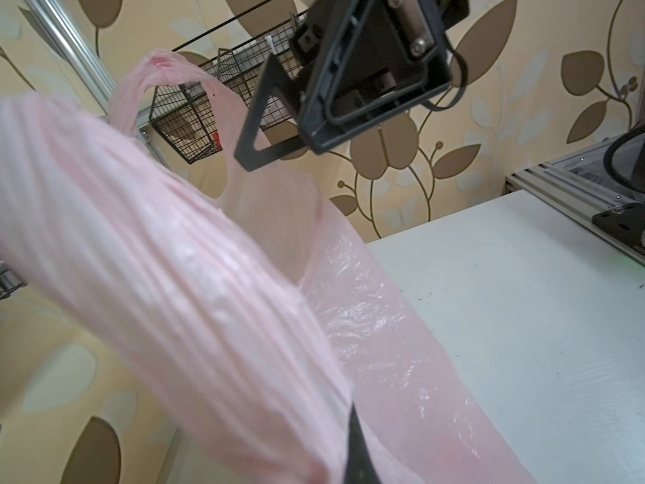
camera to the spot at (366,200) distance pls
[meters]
Roughly 0.658 m.
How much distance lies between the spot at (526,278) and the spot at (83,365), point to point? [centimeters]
Roughly 63.7 cm.
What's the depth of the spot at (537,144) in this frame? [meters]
Roughly 0.586 m.
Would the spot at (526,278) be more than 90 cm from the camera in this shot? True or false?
False.
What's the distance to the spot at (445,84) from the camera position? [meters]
Roughly 0.129 m.
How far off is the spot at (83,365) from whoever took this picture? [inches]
Roughly 14.5 in.
